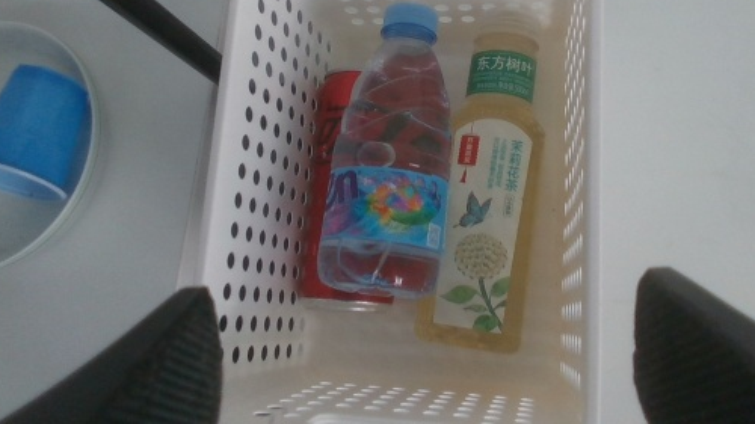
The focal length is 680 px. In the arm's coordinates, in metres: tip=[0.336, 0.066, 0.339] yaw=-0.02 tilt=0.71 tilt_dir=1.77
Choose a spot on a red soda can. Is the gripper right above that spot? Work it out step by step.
Red soda can: at (332, 101)
Going straight down, the gripper lands at: (526, 352)
Error right in the picture ≈ -0.107 m
Error up in the picture ≈ 0.156 m
Picture right, in the arm's axes = (cos(yaw), sin(yaw)) = (cos(-0.02), sin(-0.02)) = (1.000, -0.020)
Picture up, in the arm's axes = (-sin(yaw), cos(yaw)) = (0.020, 1.000)
Move = error right × picture right + error up × picture up = -0.107 × (1.000, -0.020) + 0.156 × (0.020, 1.000) = (-0.104, 0.158) m
Target = tip + move = (0.336, 0.066) + (-0.104, 0.158) = (0.232, 0.224) m
Distance to move = √((-0.104)² + 0.158²) = 0.189 m
Lined up (within 0.02 m)? 0.189 ≥ 0.02, so no
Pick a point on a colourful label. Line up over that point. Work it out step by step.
Colourful label: at (387, 202)
Going straight down, the gripper lands at: (526, 352)
Error right in the picture ≈ -0.055 m
Error up in the picture ≈ 0.069 m
Picture right, in the arm's axes = (cos(yaw), sin(yaw)) = (cos(-0.02), sin(-0.02)) = (1.000, -0.020)
Picture up, in the arm's axes = (-sin(yaw), cos(yaw)) = (0.020, 1.000)
Move = error right × picture right + error up × picture up = -0.055 × (1.000, -0.020) + 0.069 × (0.020, 1.000) = (-0.054, 0.070) m
Target = tip + move = (0.336, 0.066) + (-0.054, 0.070) = (0.282, 0.136) m
Distance to move = √((-0.054)² + 0.070²) = 0.088 m
Already lined up (within 0.02 m)? 0.088 ≥ 0.02, so no
